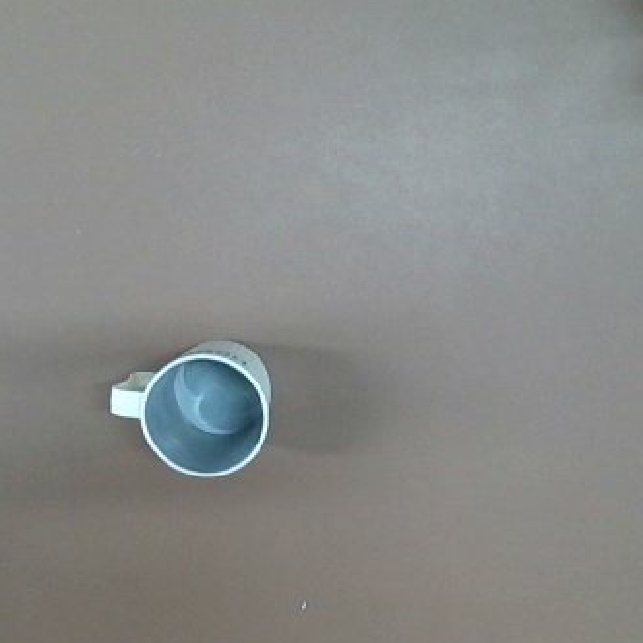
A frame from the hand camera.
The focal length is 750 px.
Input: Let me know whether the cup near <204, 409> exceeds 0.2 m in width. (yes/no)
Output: no
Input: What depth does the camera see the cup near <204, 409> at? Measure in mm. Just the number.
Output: 571
